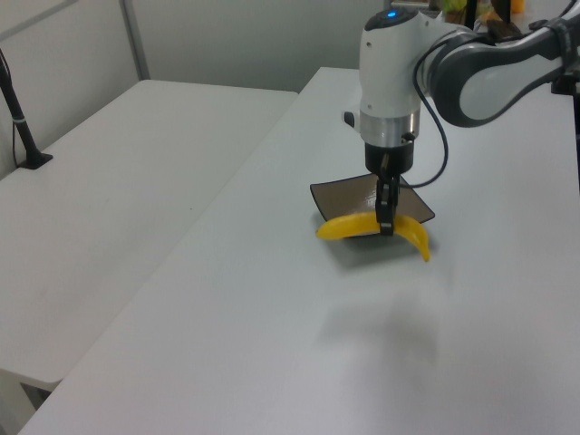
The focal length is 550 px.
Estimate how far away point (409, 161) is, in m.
0.841
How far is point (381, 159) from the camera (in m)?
0.830
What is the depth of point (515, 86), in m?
0.682
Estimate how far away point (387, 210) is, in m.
0.854
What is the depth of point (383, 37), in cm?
72.0
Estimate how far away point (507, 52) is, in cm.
67.2
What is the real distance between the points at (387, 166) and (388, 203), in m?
0.056
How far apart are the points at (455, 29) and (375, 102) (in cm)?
14.2
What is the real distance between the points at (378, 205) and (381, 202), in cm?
0.7
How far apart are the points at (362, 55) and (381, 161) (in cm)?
16.2
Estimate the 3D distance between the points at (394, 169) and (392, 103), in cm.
11.0
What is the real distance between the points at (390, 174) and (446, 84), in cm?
19.0
